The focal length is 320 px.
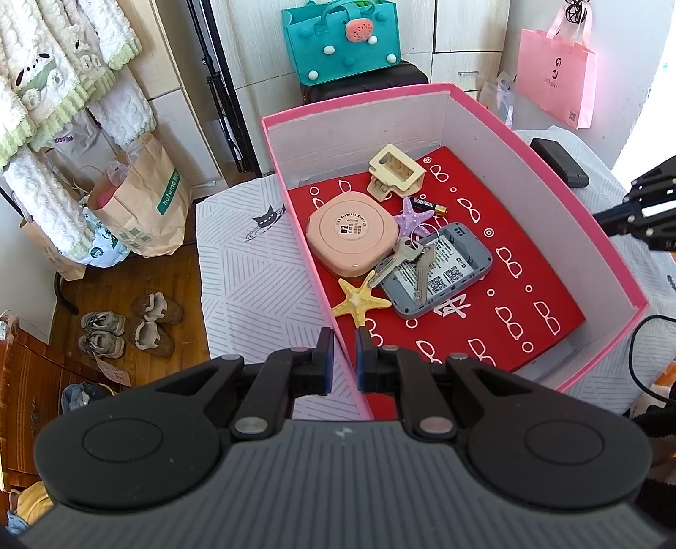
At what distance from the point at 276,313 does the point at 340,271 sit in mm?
69

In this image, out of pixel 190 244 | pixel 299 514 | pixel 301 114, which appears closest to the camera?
pixel 299 514

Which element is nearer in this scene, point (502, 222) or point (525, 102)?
point (502, 222)

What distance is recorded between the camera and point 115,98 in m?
0.701

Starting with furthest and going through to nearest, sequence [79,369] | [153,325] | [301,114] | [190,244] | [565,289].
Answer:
[190,244]
[153,325]
[79,369]
[301,114]
[565,289]

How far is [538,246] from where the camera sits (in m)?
0.252

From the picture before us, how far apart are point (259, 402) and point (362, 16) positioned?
0.847 metres

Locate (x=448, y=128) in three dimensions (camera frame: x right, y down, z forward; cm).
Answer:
(12.2, -15.1, 32.2)

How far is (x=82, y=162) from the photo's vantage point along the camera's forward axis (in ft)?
2.920

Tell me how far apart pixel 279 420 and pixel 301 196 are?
276mm

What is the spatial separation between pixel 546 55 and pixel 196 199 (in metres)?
1.413

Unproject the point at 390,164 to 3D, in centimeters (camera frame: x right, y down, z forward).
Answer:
(5.2, -10.3, 32.2)

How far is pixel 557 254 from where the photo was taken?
0.752 ft

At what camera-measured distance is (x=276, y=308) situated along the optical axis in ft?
0.908

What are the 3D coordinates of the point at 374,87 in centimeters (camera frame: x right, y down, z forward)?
(9.3, -47.3, 76.3)

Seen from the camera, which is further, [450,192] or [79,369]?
[79,369]

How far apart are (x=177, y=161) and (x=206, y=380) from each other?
1248 millimetres

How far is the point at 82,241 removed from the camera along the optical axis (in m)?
0.595

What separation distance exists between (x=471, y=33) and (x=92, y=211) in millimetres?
1410

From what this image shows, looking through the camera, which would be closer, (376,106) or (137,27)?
(376,106)

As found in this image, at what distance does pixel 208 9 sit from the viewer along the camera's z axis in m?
0.462

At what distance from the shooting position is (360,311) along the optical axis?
9.99 inches

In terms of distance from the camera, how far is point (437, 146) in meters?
0.350
